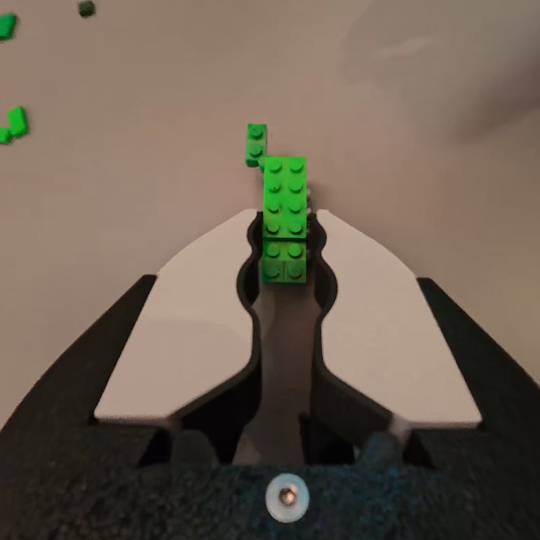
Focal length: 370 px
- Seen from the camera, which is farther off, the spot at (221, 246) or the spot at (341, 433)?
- The spot at (221, 246).
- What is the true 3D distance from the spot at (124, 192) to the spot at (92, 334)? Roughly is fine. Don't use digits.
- Eleven centimetres.
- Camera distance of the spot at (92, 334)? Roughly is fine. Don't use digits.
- Eight centimetres.
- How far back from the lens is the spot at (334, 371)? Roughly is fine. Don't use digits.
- Seven centimetres.
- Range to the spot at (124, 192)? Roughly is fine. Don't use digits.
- Seventeen centimetres.
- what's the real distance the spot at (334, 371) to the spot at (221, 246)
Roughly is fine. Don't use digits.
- Five centimetres.
